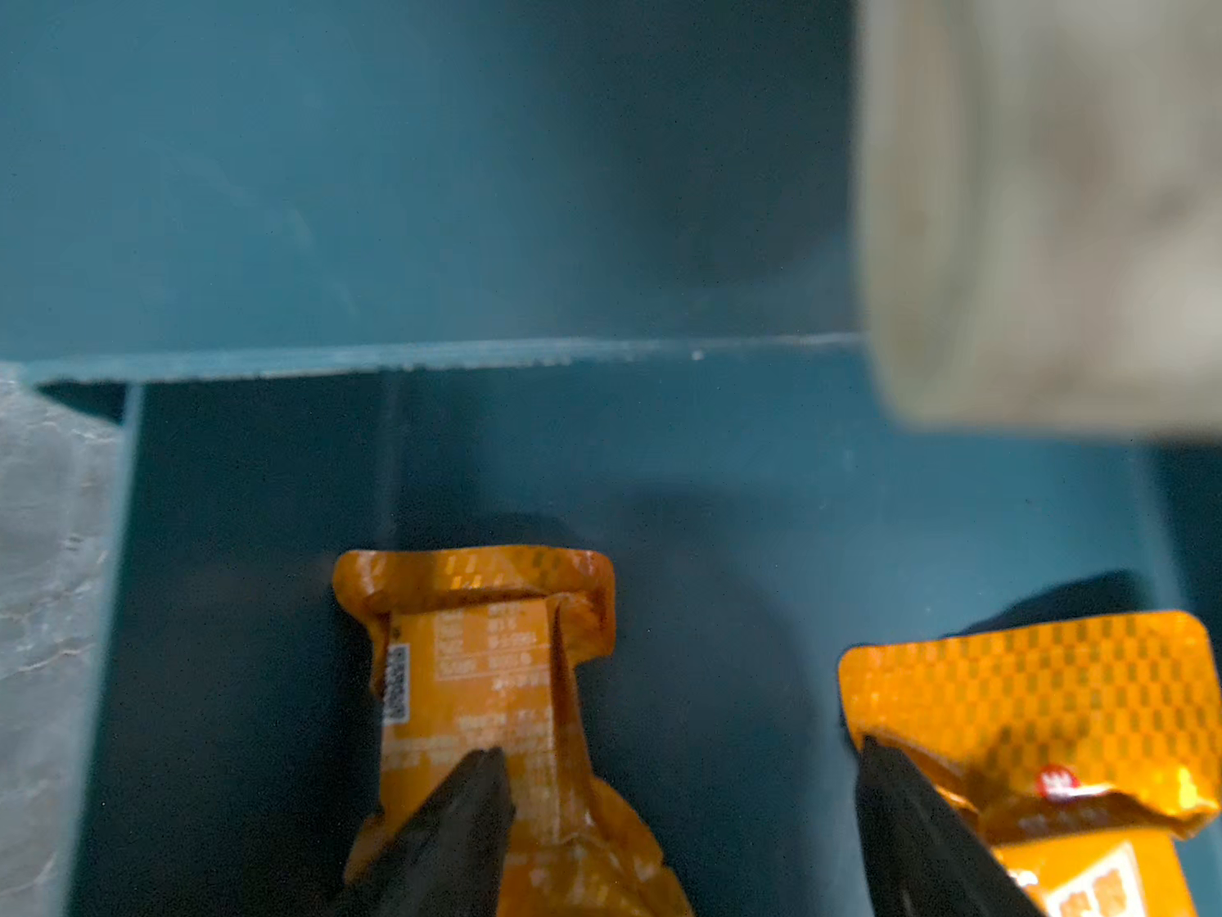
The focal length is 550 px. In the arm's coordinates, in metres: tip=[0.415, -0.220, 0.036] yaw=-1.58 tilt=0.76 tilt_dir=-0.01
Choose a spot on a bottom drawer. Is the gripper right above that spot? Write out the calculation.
Bottom drawer: pixel (795, 530)
Going straight down, the gripper lands at: (670, 763)
Gap right in the image ≈ 0.029 m
Gap up in the image ≈ 0.046 m
Image right, in the arm's axes = (cos(yaw), sin(yaw)) = (cos(-1.58), sin(-1.58)) = (-0.009, -1.000)
Image up, in the arm's axes = (-sin(yaw), cos(yaw)) = (1.000, -0.009)
Move = gap right × image right + gap up × image up = 0.029 × (-0.009, -1.000) + 0.046 × (1.000, -0.009) = (0.046, -0.029) m
New position = tip + move = (0.415, -0.220) + (0.046, -0.029) = (0.461, -0.249) m
Length of the move = √(0.046² + (-0.029)²) = 0.054 m
Lined up (within 0.02 m)? 0.054 ≥ 0.02, so no
